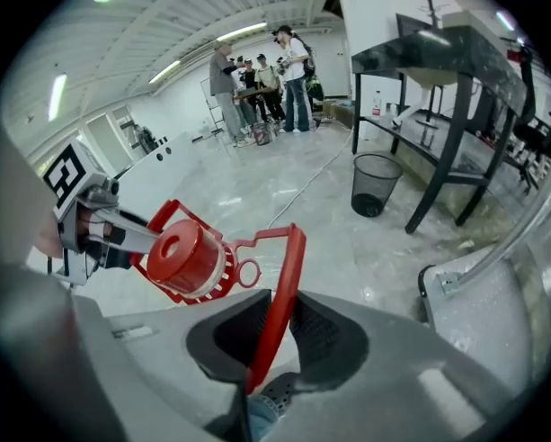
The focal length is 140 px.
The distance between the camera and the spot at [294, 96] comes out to 1.48 m.
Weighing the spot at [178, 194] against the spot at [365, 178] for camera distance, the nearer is the spot at [365, 178].
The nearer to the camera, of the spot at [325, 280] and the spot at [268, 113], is the spot at [325, 280].
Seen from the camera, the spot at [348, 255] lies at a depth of 0.55 m.
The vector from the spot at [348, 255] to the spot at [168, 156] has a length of 2.17 m.
